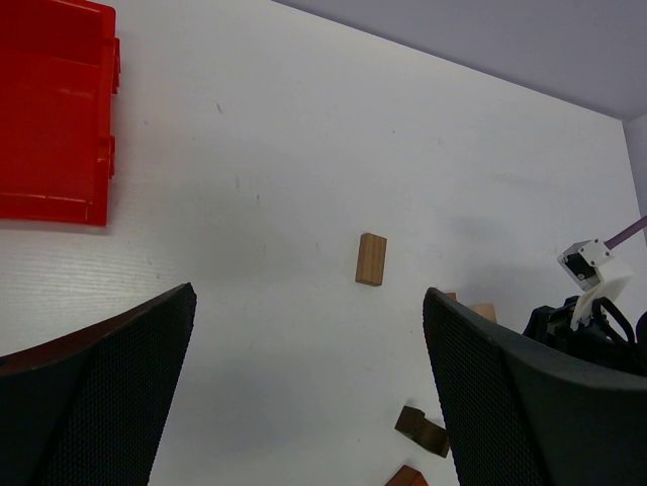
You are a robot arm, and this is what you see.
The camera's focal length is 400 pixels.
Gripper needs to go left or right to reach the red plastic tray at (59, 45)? Left.
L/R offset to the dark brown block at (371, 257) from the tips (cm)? Right by 6.3 centimetres.
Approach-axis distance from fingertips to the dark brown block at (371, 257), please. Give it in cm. 21.3 centimetres.
